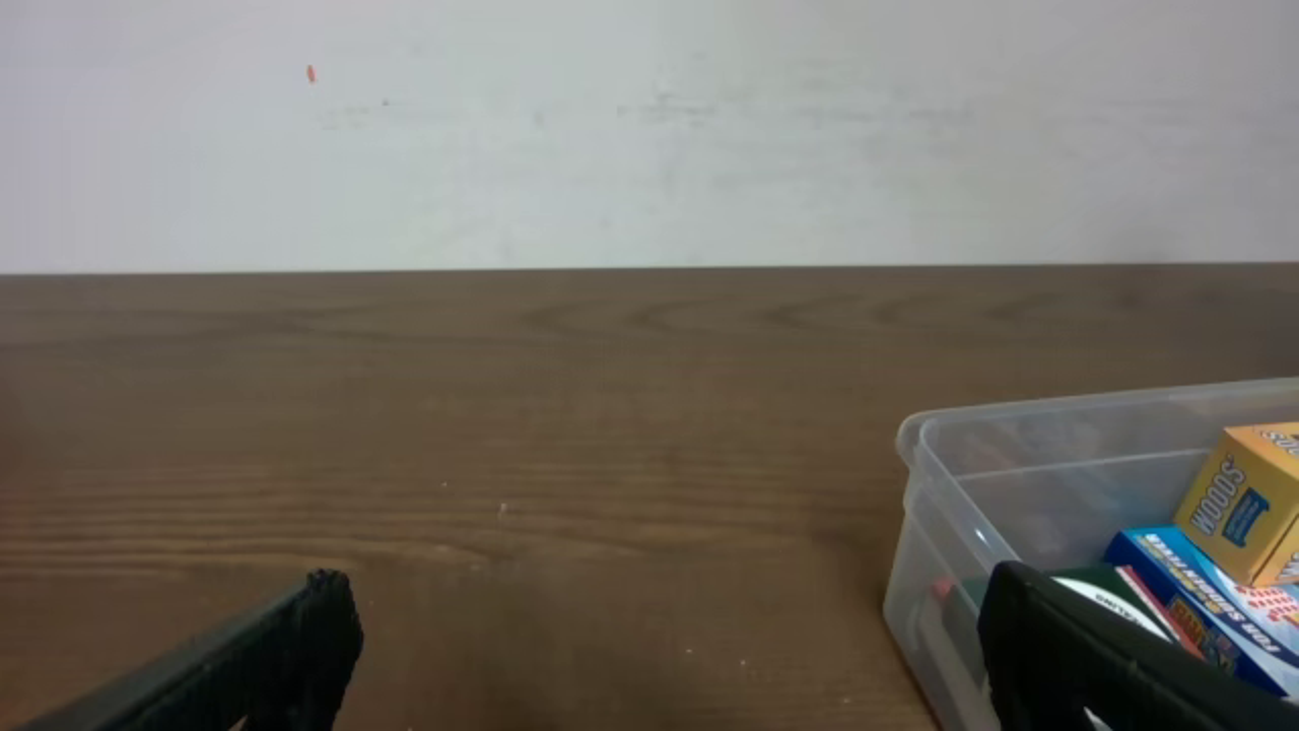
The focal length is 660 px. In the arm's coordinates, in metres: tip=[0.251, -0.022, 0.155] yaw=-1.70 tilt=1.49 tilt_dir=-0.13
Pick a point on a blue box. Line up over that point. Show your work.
Blue box: at (1239, 620)
Spot straight below the gripper: below the picture
Error right in the picture ~ 0.241 m
Error up in the picture ~ 0.109 m
Picture right, in the arm's axes = (cos(yaw), sin(yaw)) = (cos(-1.70), sin(-1.70)) = (-0.129, -0.992)
Picture up, in the arm's axes = (-sin(yaw), cos(yaw)) = (0.992, -0.129)
Move = error right * picture right + error up * picture up = 0.241 * (-0.129, -0.992) + 0.109 * (0.992, -0.129) = (0.077, -0.253) m
Target = tip + move = (0.251, -0.022) + (0.077, -0.253) = (0.328, -0.275) m
Distance to move = sqrt(0.077**2 + (-0.253)**2) = 0.264 m
Lined up to begin with (within 0.02 m)? 0.264 >= 0.02, so no
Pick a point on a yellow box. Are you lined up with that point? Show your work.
Yellow box: at (1239, 514)
Spot straight below the gripper: below the picture
Error right in the picture ~ 0.253 m
Error up in the picture ~ 0.142 m
Picture right, in the arm's axes = (cos(yaw), sin(yaw)) = (cos(-1.70), sin(-1.70)) = (-0.129, -0.992)
Picture up, in the arm's axes = (-sin(yaw), cos(yaw)) = (0.992, -0.129)
Move = error right * picture right + error up * picture up = 0.253 * (-0.129, -0.992) + 0.142 * (0.992, -0.129) = (0.108, -0.269) m
Target = tip + move = (0.251, -0.022) + (0.108, -0.269) = (0.359, -0.291) m
Distance to move = sqrt(0.108**2 + (-0.269)**2) = 0.290 m
Lined up (within 0.02 m)? 0.290 >= 0.02, so no
